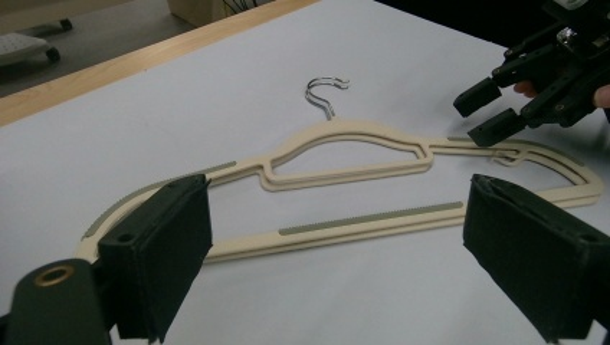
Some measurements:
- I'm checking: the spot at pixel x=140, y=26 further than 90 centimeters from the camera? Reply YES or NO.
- YES.
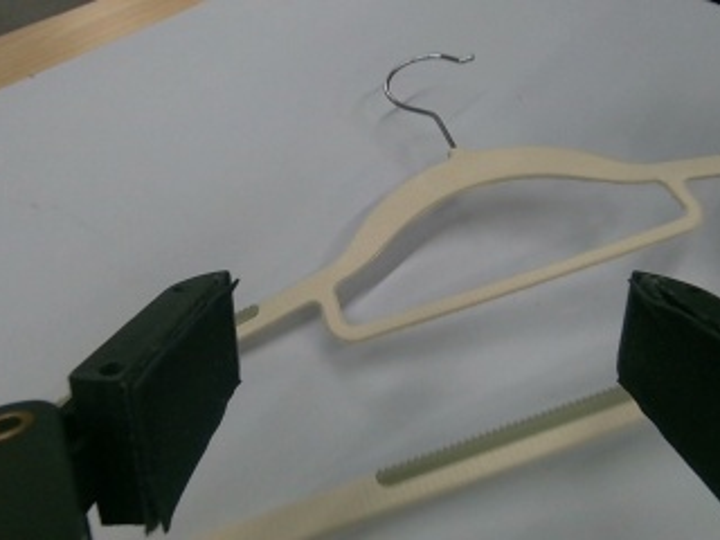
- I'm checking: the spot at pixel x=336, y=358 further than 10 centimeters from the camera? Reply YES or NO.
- YES.
